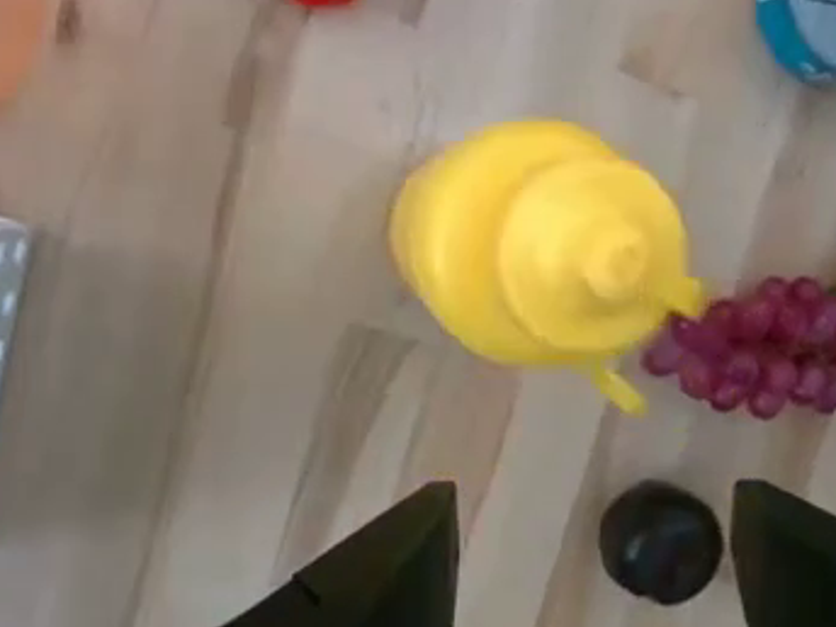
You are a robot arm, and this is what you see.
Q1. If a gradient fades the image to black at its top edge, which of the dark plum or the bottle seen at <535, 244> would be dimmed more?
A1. the bottle

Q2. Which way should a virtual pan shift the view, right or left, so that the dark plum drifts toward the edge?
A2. left

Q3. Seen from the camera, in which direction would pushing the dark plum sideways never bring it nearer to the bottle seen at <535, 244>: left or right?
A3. right

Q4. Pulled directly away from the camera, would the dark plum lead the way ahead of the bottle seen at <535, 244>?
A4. yes

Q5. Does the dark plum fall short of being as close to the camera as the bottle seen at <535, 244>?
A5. yes

